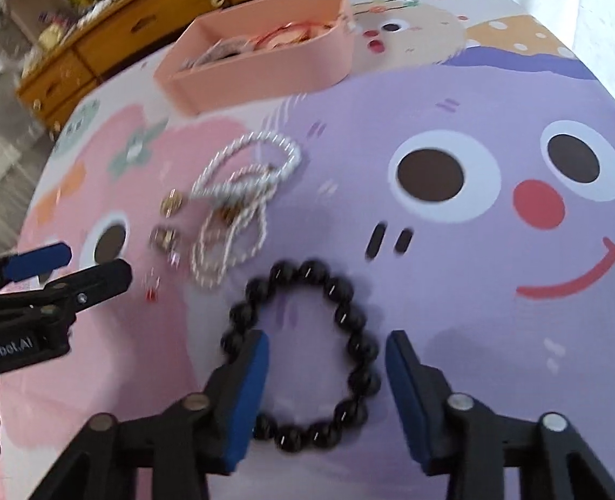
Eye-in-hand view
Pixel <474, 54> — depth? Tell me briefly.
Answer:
The distance from the camera to pixel <474, 54> is 21.4 centimetres.
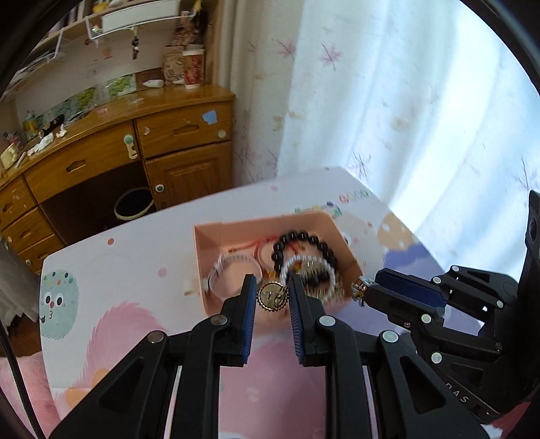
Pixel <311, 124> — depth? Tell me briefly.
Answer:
The distance from the camera to pixel <311, 124> is 41.8 centimetres.
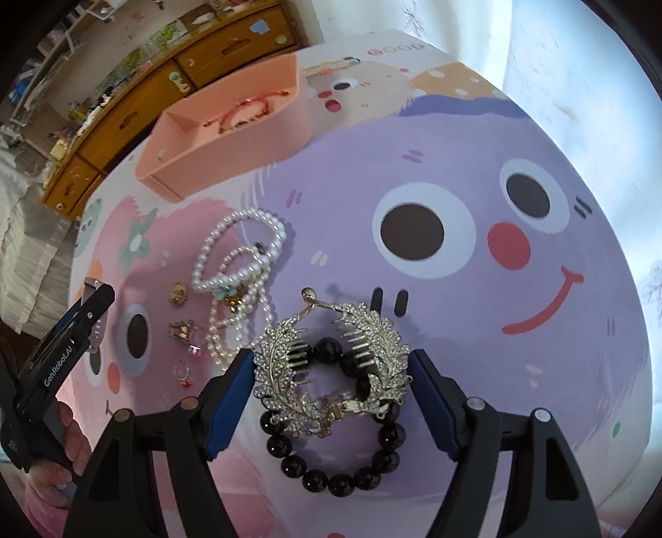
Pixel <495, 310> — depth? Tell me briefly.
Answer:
The distance from the camera to pixel <495, 310> is 12.6 centimetres.
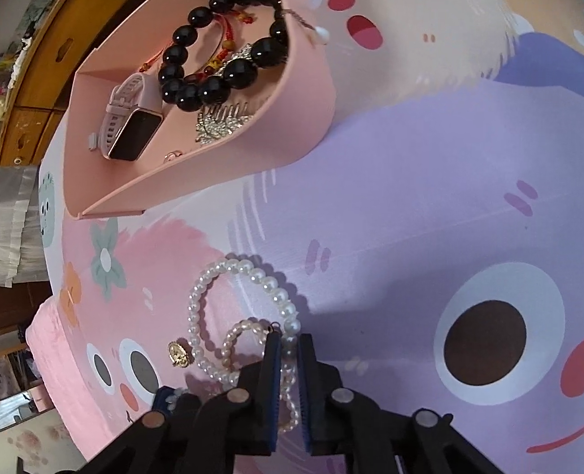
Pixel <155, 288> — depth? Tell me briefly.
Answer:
The distance from the camera to pixel <155, 288> is 16.9 centimetres.
